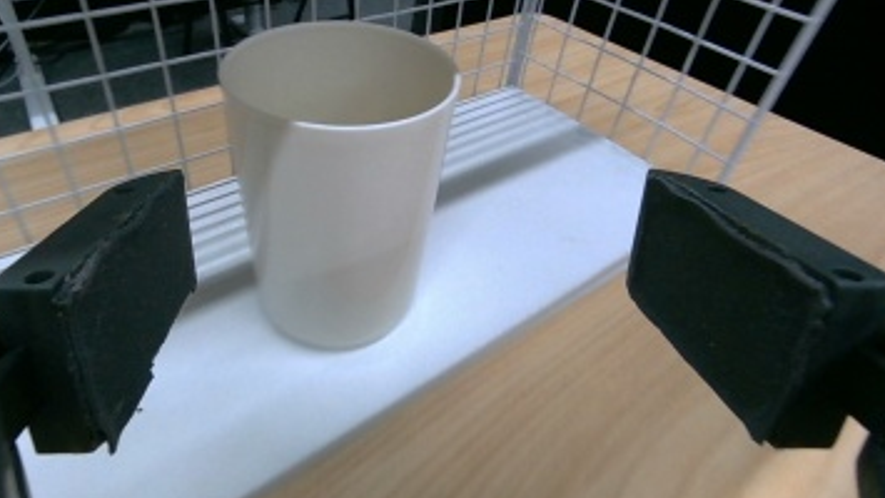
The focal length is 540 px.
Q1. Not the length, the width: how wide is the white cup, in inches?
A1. 2.5 inches, roughly.

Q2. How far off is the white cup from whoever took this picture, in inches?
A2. 8.2 inches.

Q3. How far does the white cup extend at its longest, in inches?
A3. About 4.7 inches.

